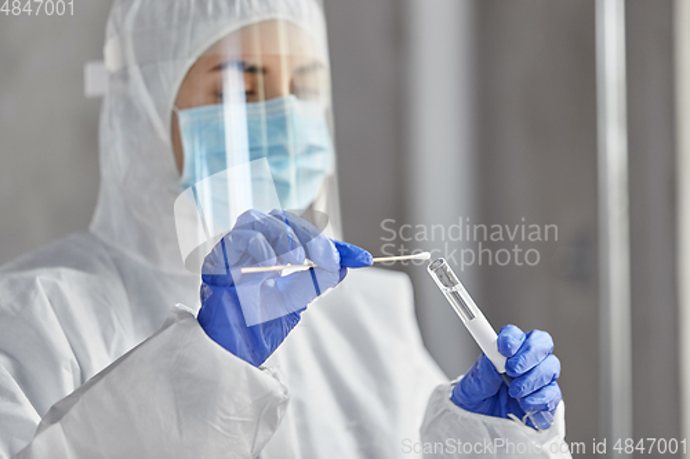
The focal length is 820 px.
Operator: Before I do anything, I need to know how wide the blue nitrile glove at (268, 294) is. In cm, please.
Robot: Approx. 8.9 cm
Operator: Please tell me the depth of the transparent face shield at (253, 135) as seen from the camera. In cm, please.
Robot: Approx. 72.0 cm
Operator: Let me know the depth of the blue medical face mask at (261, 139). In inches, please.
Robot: Approx. 28.3 in
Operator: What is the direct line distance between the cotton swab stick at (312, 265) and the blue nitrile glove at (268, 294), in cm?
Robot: Approx. 4.2 cm
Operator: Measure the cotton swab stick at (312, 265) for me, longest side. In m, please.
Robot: Approx. 0.152 m
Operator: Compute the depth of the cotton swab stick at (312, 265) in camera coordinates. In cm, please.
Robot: Approx. 65.4 cm
